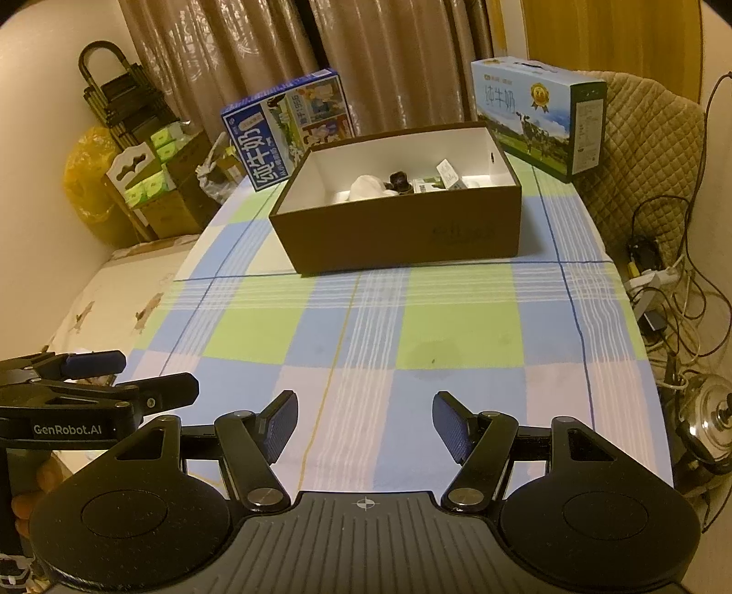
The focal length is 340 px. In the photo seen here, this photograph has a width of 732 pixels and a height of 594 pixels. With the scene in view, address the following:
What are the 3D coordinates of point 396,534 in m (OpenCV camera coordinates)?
(0.005, 0.036, 0.047)

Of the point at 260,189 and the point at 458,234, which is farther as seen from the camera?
the point at 260,189

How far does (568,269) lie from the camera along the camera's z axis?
1.370 ft

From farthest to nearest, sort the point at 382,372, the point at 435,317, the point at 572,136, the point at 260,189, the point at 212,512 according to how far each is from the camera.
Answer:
the point at 260,189
the point at 572,136
the point at 435,317
the point at 382,372
the point at 212,512

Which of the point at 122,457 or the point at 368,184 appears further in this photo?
the point at 368,184

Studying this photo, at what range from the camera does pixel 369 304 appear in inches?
18.45

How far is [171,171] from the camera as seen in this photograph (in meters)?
1.14

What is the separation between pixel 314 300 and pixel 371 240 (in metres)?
0.12

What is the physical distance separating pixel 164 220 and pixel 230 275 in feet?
3.36

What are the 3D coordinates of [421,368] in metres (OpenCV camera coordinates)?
(0.063, 0.059, 0.382)

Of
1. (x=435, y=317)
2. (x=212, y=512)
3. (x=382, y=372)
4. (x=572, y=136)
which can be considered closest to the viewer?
(x=212, y=512)

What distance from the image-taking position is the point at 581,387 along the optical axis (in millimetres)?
310

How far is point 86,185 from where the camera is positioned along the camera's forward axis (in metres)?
1.15

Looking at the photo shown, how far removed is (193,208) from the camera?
1.29 meters

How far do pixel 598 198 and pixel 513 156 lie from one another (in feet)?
0.88

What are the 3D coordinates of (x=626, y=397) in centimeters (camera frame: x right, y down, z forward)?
(28.3, 8.8, 28.4)

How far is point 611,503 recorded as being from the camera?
0.05 m

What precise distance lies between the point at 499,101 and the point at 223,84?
1580 millimetres

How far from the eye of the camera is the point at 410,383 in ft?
1.22

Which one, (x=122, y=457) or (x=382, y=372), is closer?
(x=122, y=457)

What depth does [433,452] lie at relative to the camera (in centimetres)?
31.3

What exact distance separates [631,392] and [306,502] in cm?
38.3

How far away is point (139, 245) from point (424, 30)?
67.46 inches
